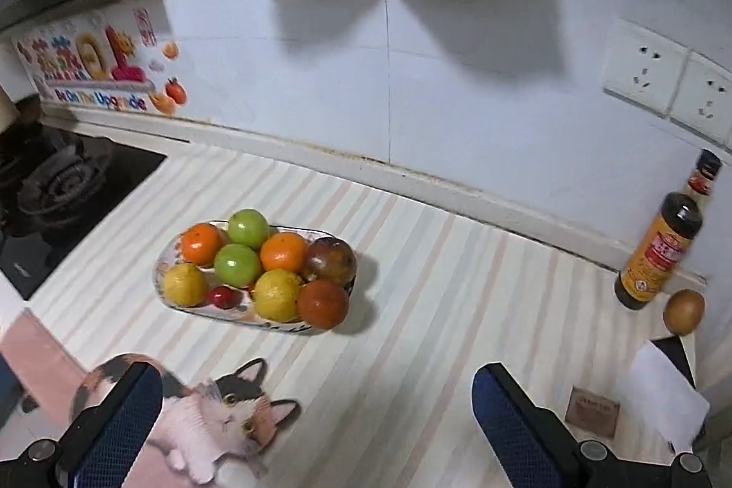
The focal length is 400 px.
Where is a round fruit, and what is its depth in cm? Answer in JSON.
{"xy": [238, 266], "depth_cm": 48.4}
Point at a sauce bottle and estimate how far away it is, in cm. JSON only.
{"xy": [644, 286], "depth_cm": 38.1}
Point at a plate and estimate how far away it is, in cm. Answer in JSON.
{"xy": [238, 316], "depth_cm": 48.0}
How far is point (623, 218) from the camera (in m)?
0.42
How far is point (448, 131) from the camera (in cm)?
48.9
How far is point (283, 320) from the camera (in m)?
0.45
